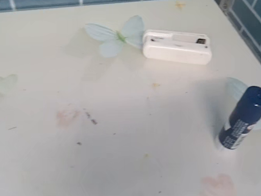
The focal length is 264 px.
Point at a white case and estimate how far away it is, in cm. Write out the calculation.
Position in the image: (177, 48)
Edge pixels: (142, 44), (210, 50)
Apparent size = sqrt((210 - 142)^2 + (50 - 44)^2) = 68 px
True size ≈ 10.5 cm
Distance from the camera = focal length * true size / apparent size = 264 * 10.5 / 68 = 40.8 cm
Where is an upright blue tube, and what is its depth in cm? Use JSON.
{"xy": [244, 119], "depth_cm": 27.6}
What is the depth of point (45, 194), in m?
0.28
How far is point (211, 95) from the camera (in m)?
0.39
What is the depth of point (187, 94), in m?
0.38
